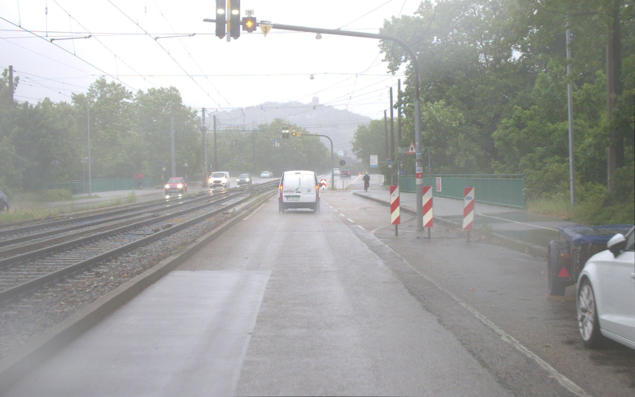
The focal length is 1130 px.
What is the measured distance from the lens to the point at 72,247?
77.8ft

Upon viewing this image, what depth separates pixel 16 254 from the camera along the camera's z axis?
72.9ft

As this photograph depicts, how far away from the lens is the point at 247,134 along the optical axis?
31.3 meters

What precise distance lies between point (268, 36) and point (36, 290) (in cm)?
1752

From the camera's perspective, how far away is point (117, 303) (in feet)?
40.9

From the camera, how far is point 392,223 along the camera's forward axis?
29.3 m

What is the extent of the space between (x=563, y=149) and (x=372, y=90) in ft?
65.7

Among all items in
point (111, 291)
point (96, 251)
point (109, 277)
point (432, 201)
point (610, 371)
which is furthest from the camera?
point (432, 201)

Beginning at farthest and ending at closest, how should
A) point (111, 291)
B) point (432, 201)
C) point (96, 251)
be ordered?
point (432, 201)
point (96, 251)
point (111, 291)

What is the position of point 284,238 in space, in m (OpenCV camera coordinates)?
(-0.71, 1.02, 26.42)

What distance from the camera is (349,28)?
31445 millimetres

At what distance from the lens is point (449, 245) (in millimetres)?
24088

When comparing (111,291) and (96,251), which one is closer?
(111,291)

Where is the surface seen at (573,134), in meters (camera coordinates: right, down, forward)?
(10.28, -2.38, 45.08)

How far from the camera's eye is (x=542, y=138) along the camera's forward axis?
48.2 m

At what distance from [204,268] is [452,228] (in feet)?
48.0

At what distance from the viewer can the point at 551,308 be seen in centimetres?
1330

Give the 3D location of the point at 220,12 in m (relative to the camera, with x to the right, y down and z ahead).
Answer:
(-2.61, -4.94, 30.97)

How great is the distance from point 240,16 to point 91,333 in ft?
68.9

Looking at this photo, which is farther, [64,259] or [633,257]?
[64,259]

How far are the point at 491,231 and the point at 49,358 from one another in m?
20.8

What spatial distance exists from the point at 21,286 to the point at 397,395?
9.38 metres

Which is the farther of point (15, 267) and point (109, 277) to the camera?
point (15, 267)
